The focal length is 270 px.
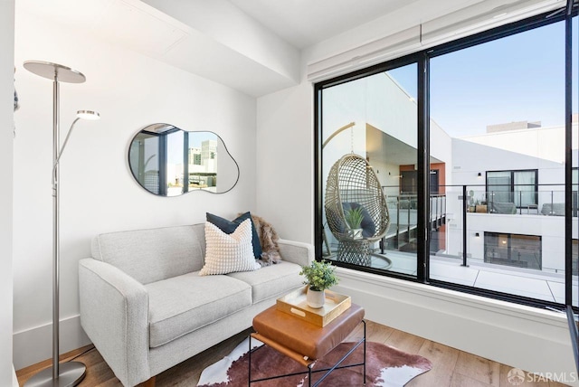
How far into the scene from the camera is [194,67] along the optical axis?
2.56 meters

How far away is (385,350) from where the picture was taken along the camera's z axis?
1.95m

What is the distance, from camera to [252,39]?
243cm

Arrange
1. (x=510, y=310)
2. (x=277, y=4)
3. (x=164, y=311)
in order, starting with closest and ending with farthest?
(x=164, y=311), (x=510, y=310), (x=277, y=4)

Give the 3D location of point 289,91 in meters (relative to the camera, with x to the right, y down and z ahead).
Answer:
(0.01, -1.13, 3.04)

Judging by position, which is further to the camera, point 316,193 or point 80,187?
point 316,193

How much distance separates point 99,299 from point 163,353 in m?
0.49

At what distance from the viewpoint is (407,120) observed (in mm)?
2395

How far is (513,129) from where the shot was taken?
195 cm

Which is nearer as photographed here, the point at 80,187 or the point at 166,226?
the point at 80,187

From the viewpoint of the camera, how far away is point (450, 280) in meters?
2.19

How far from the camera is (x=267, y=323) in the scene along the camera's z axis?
1.44 m

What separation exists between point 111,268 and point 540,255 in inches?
112

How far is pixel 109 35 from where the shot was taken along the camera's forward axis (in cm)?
206

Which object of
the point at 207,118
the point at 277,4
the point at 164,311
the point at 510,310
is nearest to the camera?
the point at 164,311

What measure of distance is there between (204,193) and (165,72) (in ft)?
3.85

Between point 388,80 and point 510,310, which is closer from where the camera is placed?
point 510,310

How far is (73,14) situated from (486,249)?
3412mm

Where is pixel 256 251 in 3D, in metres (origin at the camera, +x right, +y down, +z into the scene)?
(-0.30, 0.53, 2.48)

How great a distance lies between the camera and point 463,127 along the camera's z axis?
216 cm

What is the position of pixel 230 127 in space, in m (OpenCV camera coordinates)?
(-0.66, -0.73, 3.06)

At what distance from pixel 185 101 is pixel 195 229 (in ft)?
4.05

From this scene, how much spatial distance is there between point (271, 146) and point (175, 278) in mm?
1763
